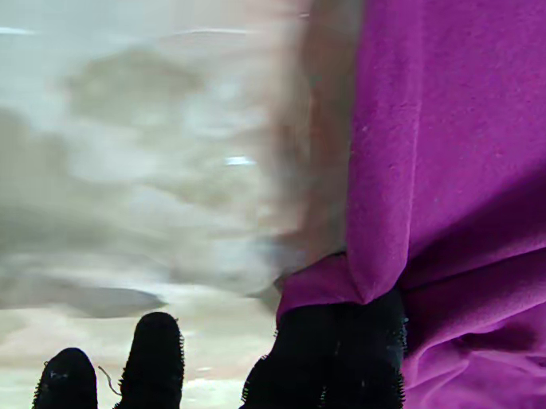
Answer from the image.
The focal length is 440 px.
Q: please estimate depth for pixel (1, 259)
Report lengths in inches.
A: Somewhere near 4.7 in.
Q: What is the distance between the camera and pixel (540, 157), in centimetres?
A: Approximately 11.2 cm.
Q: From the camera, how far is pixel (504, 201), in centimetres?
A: Roughly 12.0 cm from the viewpoint.
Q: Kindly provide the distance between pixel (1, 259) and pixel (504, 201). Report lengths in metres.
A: Straight line: 0.140 m.
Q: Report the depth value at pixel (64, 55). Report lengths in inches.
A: About 3.2 in from the camera.
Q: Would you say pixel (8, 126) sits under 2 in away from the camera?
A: No
